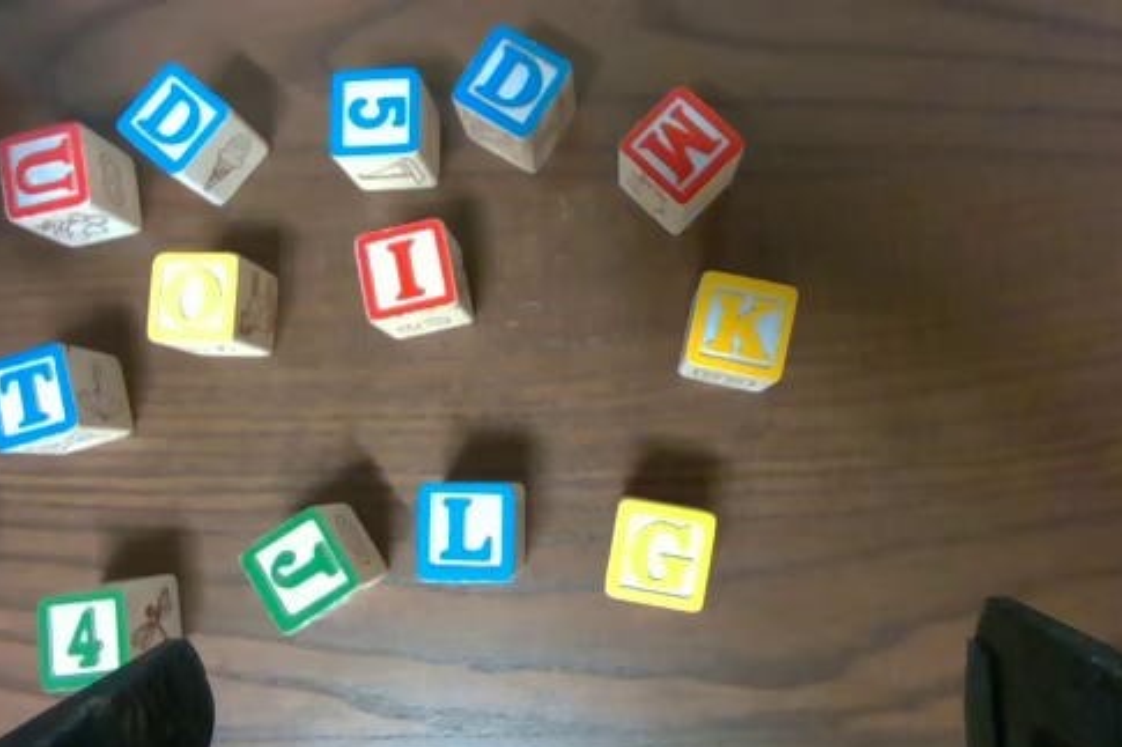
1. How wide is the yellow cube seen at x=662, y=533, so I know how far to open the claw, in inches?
approx. 1.2 in
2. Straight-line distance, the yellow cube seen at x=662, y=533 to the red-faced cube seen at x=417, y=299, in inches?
approx. 4.2 in
